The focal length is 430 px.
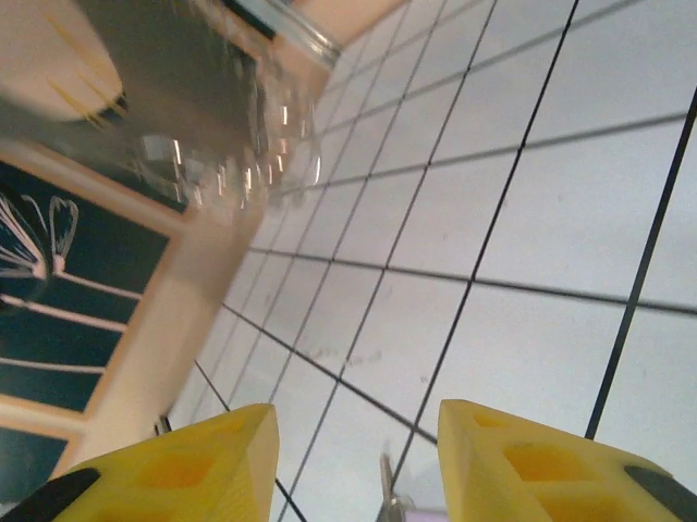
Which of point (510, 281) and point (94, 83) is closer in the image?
point (510, 281)

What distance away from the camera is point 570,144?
0.26 m

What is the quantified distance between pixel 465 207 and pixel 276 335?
26.9 centimetres

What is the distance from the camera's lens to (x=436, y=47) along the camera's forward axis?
470mm

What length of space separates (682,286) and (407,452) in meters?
0.17

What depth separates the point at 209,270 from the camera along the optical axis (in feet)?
2.44

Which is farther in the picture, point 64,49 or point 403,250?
point 64,49

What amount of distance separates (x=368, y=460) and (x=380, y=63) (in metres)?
0.51

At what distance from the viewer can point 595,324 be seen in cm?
20.3

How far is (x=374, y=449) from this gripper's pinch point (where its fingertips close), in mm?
212

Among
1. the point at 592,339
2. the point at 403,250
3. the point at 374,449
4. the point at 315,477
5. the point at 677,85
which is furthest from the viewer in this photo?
the point at 403,250

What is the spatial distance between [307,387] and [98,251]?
0.47 meters

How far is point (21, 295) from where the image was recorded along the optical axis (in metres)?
0.62

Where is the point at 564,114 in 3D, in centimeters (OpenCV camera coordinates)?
(14.0, -9.8, 27.7)

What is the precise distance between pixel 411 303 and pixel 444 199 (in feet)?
0.29

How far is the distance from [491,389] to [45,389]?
0.68 meters

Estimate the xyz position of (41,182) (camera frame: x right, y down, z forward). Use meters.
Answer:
(-0.447, -0.122, 0.622)

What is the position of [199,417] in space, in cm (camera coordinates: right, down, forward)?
(-19.8, 20.2, 57.1)

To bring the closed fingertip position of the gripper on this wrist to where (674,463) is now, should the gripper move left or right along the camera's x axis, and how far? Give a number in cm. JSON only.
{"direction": "right", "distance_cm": 11.9}

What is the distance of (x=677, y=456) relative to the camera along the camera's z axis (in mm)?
158

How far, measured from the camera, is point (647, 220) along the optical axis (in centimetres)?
20.4

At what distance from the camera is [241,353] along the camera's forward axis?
0.55 meters

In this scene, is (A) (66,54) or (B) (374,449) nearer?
(B) (374,449)

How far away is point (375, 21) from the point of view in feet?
2.27

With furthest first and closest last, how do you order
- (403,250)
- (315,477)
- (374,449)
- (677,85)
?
(403,250), (315,477), (374,449), (677,85)

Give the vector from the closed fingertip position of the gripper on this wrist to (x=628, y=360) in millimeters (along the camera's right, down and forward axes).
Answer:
(120, 7, 92)

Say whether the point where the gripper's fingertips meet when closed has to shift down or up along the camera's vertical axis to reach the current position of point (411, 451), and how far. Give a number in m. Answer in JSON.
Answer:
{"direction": "down", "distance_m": 0.079}
